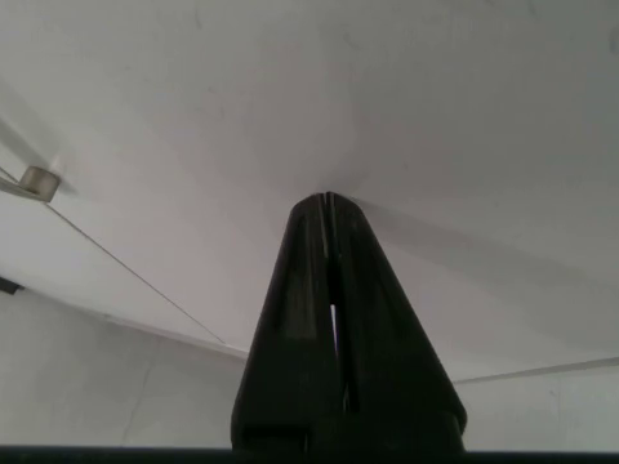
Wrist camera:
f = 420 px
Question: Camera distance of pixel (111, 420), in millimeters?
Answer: 771 mm.

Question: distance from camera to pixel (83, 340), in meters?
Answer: 0.835 m.

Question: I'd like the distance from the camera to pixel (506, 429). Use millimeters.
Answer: 748 mm.

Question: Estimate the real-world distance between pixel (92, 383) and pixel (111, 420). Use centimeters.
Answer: 8.4 cm.

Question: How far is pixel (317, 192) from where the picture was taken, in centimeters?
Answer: 13.7 cm.

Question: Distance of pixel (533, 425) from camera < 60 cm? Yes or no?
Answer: No.

